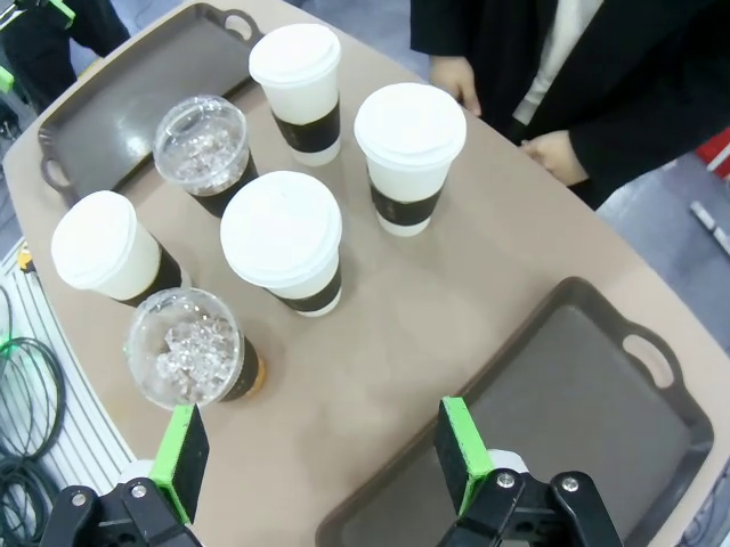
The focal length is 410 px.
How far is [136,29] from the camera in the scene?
1877 mm

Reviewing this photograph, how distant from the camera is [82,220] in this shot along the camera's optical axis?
0.29 meters

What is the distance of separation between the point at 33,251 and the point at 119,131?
0.747 feet

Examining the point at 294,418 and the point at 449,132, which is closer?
the point at 449,132

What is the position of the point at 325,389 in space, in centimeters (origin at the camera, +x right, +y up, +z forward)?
(-4.1, -10.6, 40.8)

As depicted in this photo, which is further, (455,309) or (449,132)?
(455,309)

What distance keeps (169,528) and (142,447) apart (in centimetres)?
40.7

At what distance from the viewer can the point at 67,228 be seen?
291 millimetres

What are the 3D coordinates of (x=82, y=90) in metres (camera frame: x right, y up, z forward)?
(-0.498, 0.342, 0.547)

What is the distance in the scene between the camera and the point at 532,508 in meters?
0.08

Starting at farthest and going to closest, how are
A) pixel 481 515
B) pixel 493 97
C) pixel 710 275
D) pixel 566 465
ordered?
pixel 710 275
pixel 493 97
pixel 566 465
pixel 481 515

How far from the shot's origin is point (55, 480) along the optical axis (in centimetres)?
50.6

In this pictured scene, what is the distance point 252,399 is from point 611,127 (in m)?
0.51

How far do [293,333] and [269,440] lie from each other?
11.5 cm

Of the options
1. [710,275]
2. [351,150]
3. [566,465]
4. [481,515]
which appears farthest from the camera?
[710,275]

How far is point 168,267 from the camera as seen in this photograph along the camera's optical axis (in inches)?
14.93

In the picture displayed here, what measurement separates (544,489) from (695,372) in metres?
0.48

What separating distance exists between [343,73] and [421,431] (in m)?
0.48

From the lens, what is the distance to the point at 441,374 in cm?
40.8

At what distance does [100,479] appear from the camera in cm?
51.1

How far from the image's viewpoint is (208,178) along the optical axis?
1.083ft

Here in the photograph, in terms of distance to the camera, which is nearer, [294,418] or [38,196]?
[294,418]

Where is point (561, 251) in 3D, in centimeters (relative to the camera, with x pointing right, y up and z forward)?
(22.8, 3.9, 44.4)
